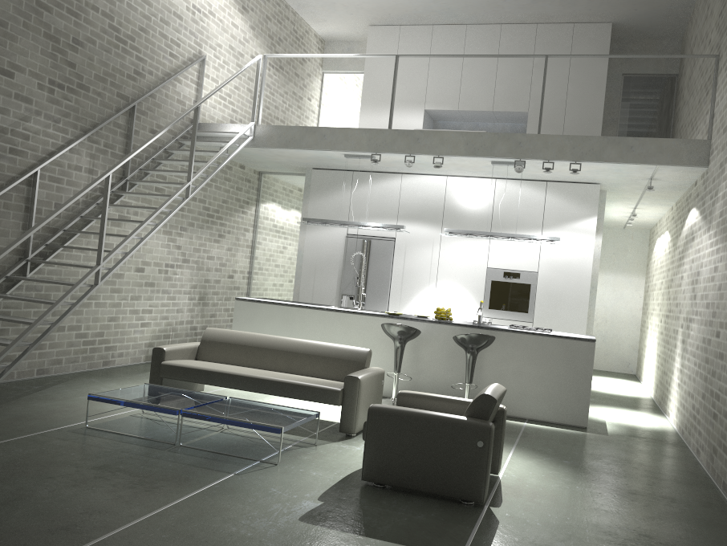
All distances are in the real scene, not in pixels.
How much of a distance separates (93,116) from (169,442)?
4.22 metres

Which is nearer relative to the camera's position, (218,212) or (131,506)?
(131,506)

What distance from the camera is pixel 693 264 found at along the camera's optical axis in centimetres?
830

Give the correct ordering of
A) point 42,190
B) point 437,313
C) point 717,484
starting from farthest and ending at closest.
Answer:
point 437,313
point 42,190
point 717,484

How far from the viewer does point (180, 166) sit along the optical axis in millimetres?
9599

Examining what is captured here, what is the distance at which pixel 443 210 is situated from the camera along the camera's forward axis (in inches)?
405

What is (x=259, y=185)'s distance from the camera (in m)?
11.9

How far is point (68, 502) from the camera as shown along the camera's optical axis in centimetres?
385

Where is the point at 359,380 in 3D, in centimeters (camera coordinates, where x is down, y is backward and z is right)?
(93, -614, -4)

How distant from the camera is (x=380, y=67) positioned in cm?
1289

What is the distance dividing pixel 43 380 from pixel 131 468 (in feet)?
10.6

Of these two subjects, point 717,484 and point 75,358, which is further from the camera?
point 75,358

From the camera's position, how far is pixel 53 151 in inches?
288

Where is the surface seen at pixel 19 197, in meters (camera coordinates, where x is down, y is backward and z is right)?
(-0.74, -6.93, -3.37)

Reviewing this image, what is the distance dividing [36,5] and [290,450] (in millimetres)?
4982

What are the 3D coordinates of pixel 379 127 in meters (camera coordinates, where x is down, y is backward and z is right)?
(-2.63, -12.85, 0.28)

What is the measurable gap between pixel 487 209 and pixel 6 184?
615 centimetres

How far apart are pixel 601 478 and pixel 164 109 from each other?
22.2 ft

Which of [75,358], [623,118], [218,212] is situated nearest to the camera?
[75,358]

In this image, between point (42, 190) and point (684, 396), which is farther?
point (684, 396)

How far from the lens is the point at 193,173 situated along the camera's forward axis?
8.41 m

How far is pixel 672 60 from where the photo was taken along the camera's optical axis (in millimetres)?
12196

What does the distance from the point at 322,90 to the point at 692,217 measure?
25.6 feet
